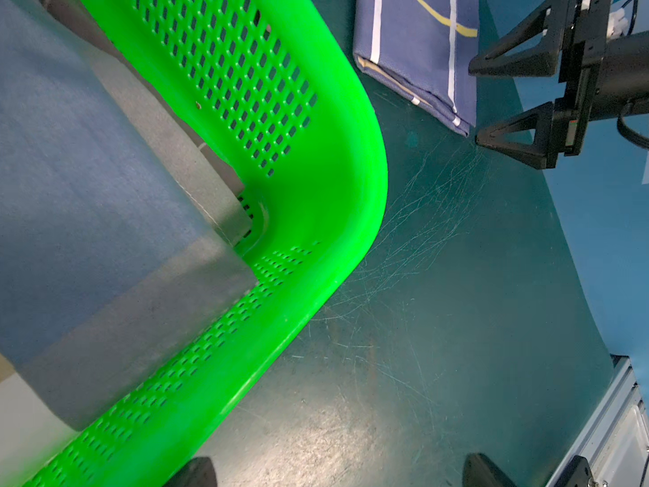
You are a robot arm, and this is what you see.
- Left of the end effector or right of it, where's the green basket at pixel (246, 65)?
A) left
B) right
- A) left
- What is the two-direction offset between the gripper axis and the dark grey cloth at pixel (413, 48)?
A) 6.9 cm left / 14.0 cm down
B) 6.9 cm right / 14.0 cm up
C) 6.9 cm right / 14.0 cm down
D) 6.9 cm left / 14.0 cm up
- B) 6.9 cm right / 14.0 cm up
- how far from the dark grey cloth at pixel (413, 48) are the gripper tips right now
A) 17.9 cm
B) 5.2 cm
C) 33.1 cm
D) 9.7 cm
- C) 33.1 cm
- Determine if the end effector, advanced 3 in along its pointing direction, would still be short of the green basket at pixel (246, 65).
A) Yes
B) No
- A) Yes
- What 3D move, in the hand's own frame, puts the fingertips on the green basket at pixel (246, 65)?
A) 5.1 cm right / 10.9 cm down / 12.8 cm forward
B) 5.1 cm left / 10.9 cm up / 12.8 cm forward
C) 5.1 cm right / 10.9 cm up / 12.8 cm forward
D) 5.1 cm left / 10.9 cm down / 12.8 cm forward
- B) 5.1 cm left / 10.9 cm up / 12.8 cm forward
